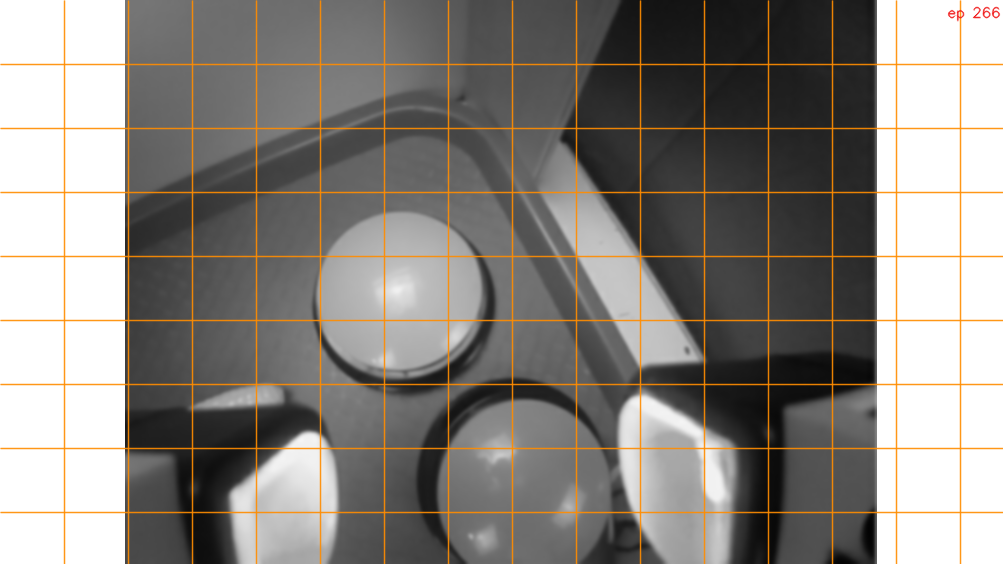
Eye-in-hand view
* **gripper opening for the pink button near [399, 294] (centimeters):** 7.0
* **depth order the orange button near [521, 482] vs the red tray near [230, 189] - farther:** red tray
